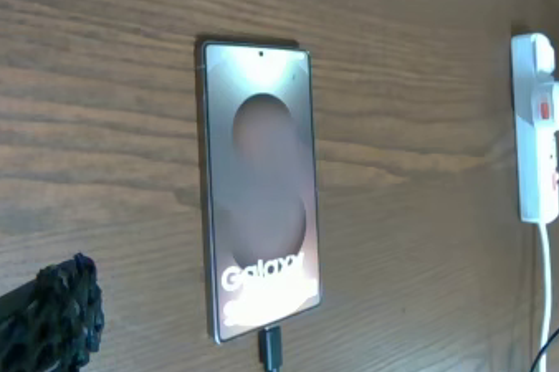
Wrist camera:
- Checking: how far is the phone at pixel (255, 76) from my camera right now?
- 30.9 cm
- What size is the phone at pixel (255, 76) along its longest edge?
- 16.0 cm
